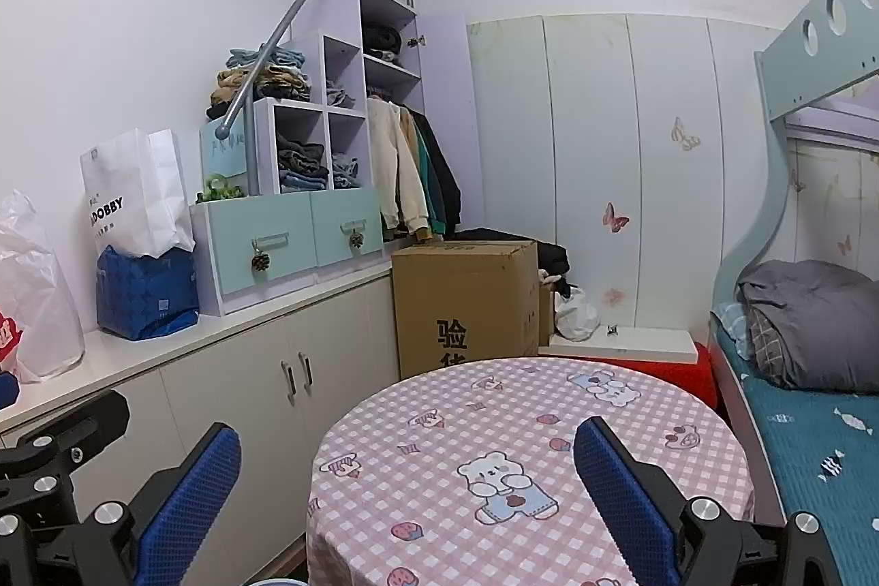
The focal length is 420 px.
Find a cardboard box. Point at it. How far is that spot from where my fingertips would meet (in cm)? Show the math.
Where the fingertips would meet: pixel (411, 421), depth ≈ 12.9 cm
Cardboard box: pixel (547, 329), depth ≈ 163.5 cm
Forward = object depth − fingertip depth = 163.5 − 12.9 = 150.6 cm
Right of the fingertips ≈ 56.0 cm
Down from the fingertips ≈ 5.9 cm
Distance = √(forward² + right² + down²) = √(150.6² + 56.0² + 5.9²) = 160.8 cm
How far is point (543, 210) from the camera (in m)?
1.82
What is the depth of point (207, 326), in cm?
93.4
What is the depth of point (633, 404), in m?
0.56
